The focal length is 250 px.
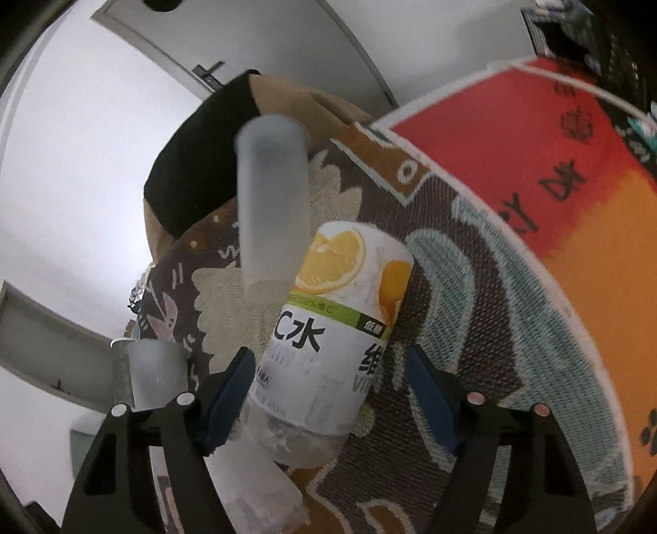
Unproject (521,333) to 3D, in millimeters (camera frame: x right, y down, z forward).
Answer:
(104, 28, 104)

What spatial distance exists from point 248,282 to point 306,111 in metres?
0.260

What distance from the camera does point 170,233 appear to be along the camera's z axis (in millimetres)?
437

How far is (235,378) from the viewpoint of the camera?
0.290ft

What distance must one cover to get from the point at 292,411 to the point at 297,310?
0.157ft

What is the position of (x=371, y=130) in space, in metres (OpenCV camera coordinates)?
(0.046, -0.158, 0.228)

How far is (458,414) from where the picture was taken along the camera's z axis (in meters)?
0.062

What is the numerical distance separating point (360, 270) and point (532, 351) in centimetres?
10.3

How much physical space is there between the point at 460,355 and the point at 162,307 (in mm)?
444

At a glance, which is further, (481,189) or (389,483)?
(481,189)

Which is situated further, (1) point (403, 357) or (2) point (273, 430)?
(1) point (403, 357)

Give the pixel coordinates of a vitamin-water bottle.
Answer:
(328,324)

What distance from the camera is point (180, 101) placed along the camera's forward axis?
94.9 centimetres

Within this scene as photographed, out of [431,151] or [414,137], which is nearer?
[431,151]

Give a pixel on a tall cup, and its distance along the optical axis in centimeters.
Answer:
(271, 205), 20.3 centimeters

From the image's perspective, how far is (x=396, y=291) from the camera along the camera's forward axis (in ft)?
0.409

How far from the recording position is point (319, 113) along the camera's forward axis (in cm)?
28.9

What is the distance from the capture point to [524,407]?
0.088m

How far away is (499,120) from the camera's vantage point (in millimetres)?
171
